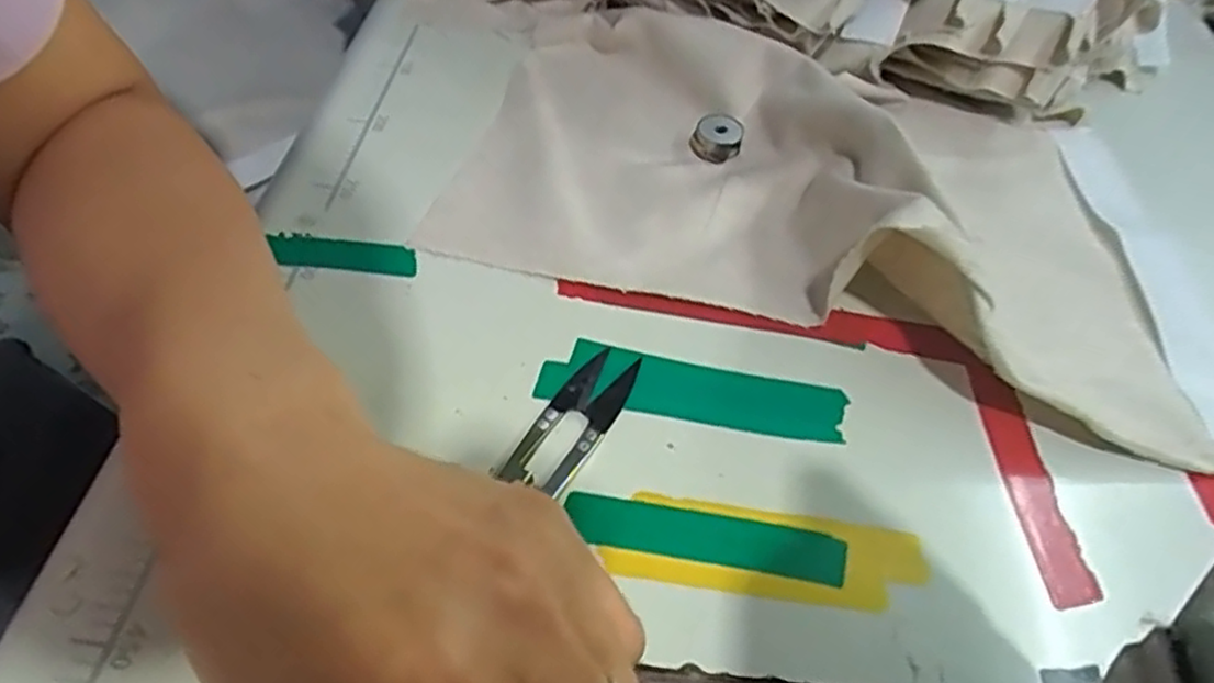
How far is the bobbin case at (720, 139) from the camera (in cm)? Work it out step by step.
Endpoints: (690, 138), (743, 138)
Physical size ≈ 2.5 cm
Size in pixels = 743 − 690 = 53 px
Focal length ≈ 790 px
Depth = focal length × physical size / size in pixels = 790 × 2.5 / 53 = 37.3 cm
